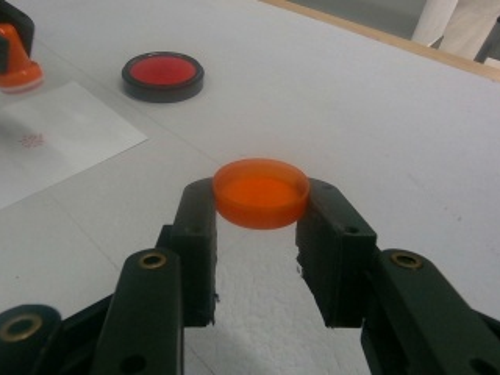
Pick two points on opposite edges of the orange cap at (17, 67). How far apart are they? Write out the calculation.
Real span ≈ 3.3 cm
Endpoints: (16, 32), (19, 93)
Apparent span = √((19 − 16)² + (93 − 32)²) = 61 px
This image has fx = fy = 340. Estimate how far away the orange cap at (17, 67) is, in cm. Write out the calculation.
Distance = focal length × real span ÷ apparent span = 340 × 3.3 ÷ 61 = 18.4 cm
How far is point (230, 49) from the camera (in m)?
0.355
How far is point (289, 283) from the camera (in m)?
0.165
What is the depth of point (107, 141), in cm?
23.4
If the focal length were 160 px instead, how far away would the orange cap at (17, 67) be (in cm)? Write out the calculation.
Distance = focal length × real span ÷ apparent span = 160 × 3.3 ÷ 61 = 8.7 cm
